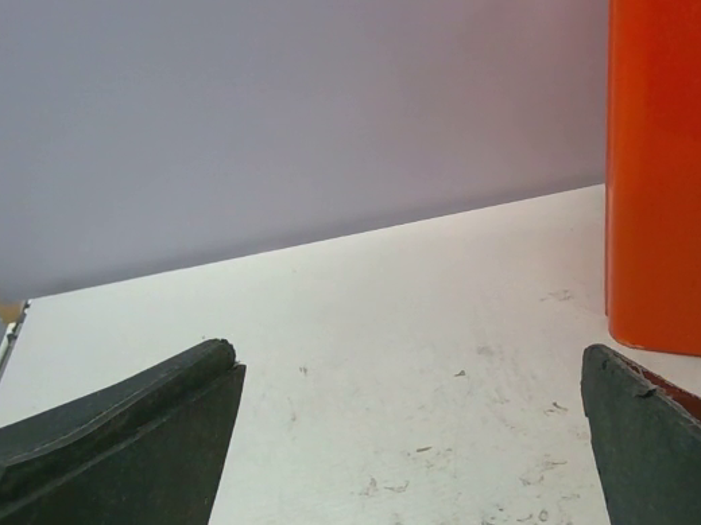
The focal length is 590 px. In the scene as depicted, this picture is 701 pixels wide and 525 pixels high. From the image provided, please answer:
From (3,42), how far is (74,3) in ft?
0.256

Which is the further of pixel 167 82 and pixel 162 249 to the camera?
pixel 162 249

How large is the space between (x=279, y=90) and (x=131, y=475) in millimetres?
610

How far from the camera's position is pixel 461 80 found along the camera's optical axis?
688 millimetres

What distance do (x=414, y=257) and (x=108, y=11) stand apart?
0.402 m

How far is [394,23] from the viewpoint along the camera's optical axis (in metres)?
0.644

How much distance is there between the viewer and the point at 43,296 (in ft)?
2.487

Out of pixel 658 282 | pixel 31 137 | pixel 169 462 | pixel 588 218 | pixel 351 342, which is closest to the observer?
pixel 169 462

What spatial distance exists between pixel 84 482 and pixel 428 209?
0.716m

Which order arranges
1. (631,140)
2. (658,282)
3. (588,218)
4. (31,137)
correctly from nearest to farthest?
(631,140) < (658,282) < (31,137) < (588,218)

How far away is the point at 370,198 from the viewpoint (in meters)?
0.758

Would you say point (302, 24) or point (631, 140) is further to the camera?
point (302, 24)

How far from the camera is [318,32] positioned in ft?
2.093

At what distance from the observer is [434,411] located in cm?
51.5

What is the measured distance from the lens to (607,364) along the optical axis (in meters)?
0.120

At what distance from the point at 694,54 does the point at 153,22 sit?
1.626ft

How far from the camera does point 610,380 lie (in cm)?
11.8

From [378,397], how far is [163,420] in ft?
1.451

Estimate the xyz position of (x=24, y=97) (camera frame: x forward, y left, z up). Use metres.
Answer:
(0.632, 0.321, 0.164)

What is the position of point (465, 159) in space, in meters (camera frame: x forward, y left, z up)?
(0.748, -0.150, 0.133)

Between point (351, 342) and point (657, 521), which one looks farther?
point (351, 342)

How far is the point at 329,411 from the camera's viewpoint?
1.756 ft

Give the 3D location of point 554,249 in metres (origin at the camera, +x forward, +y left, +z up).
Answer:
(0.680, -0.247, 0.016)
